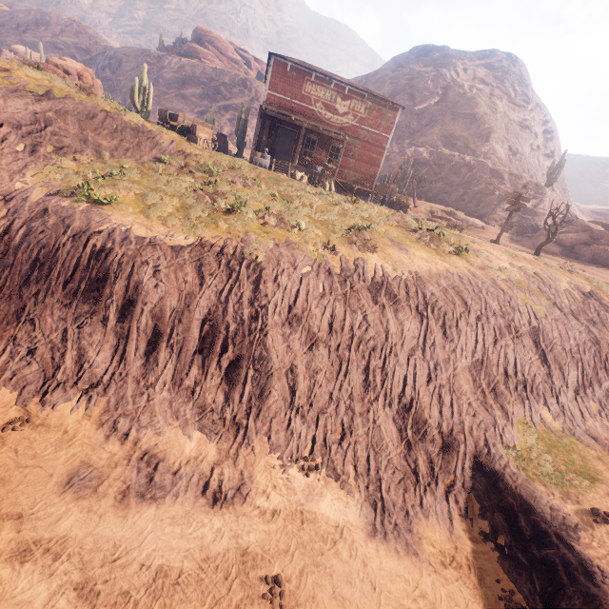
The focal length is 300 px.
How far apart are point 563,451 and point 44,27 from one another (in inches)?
3558

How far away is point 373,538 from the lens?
7555 mm

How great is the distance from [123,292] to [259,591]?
8.13m

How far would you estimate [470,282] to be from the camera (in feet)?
41.3

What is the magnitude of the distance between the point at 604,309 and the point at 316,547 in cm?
1585

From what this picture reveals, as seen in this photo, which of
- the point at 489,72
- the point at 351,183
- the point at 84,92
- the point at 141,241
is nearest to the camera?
the point at 141,241

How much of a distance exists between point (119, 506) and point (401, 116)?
58.1 meters

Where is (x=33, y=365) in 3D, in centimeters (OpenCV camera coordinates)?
(-756, 171, 850)

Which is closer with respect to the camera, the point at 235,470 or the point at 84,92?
the point at 235,470

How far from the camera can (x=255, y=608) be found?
18.8 feet

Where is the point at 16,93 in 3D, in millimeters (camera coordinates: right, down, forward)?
(-11772, -8620, 12453)

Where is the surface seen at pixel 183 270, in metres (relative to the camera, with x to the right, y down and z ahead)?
(-3.76, -1.05, 9.43)

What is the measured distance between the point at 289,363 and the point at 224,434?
108 inches

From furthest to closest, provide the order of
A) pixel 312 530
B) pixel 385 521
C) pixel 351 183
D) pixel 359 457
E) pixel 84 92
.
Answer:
pixel 351 183
pixel 84 92
pixel 359 457
pixel 385 521
pixel 312 530

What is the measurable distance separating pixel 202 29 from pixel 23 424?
228 feet

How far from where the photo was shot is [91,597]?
5.27m

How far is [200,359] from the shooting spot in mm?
9297

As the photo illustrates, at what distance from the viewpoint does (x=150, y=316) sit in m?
9.16

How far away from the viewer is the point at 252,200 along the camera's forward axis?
13875 millimetres

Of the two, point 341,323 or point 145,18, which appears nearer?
point 341,323

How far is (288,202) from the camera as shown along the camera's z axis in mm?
14273

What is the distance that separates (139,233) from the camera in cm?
980

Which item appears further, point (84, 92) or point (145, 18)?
point (145, 18)
